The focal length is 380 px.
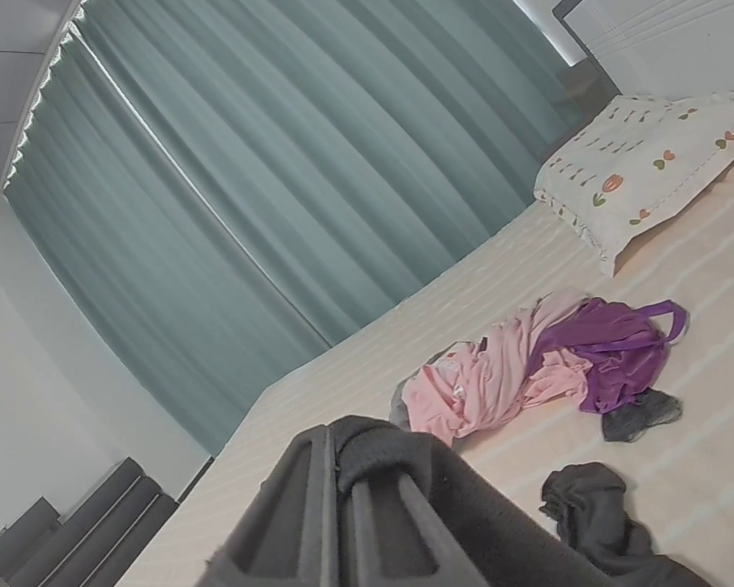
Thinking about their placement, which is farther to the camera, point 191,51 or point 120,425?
point 120,425

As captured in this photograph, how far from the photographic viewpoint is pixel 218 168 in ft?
5.67

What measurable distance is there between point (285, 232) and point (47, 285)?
83.33 inches

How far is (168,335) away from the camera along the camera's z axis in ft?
7.54

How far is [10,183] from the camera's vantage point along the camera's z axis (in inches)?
85.32

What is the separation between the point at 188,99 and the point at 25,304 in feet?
6.50

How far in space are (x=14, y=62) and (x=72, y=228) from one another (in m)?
1.21

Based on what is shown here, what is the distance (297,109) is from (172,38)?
81.8 centimetres

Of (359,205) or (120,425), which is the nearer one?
(359,205)

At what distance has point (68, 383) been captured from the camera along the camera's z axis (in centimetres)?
213.4

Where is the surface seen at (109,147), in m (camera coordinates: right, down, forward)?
(-1.532, -0.839, 1.813)

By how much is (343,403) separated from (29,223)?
299.8 centimetres

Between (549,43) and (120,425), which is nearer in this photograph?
(549,43)

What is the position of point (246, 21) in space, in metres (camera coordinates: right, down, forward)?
(-0.539, -1.248, 1.395)

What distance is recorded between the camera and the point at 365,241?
1739 mm

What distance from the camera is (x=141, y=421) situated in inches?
96.85

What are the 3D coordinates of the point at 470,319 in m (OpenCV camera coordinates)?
(0.256, 0.068, 0.926)

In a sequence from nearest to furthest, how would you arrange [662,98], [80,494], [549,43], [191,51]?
[662,98] < [549,43] < [191,51] < [80,494]

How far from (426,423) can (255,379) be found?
1.91m

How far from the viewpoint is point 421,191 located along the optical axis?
1.59m

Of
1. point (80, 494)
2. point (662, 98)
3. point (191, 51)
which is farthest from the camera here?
point (80, 494)

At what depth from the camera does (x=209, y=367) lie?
2.33 m

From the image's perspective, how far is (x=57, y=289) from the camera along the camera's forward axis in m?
2.35
